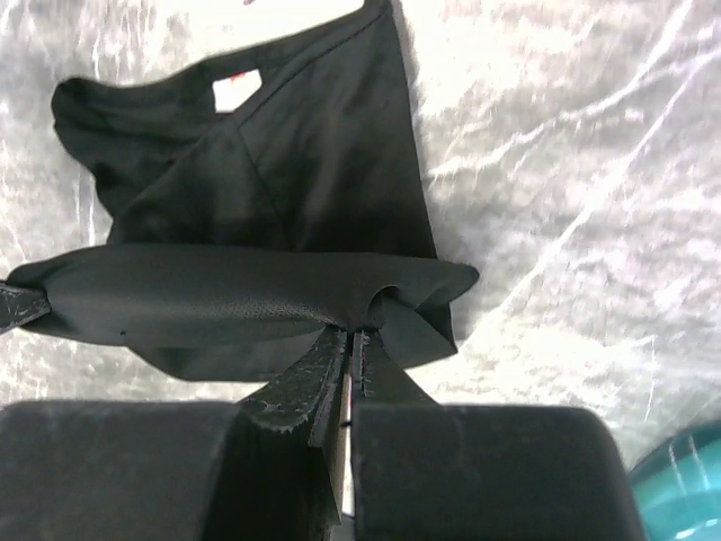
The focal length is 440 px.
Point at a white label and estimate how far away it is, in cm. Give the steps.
Position in the image: (231, 90)
Opposite edges: (232, 76), (241, 103)
Size in pixels = √((241 - 232)² + (103 - 76)²) = 28 px
Real size ≈ 1.6 cm
Distance = focal length · real size / size in pixels = 440 · 1.6 / 28 = 25.1 cm
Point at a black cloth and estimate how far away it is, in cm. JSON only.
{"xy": [299, 183], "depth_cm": 27.4}
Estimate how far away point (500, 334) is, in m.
0.291
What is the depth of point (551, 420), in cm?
3.3
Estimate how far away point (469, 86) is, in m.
0.227
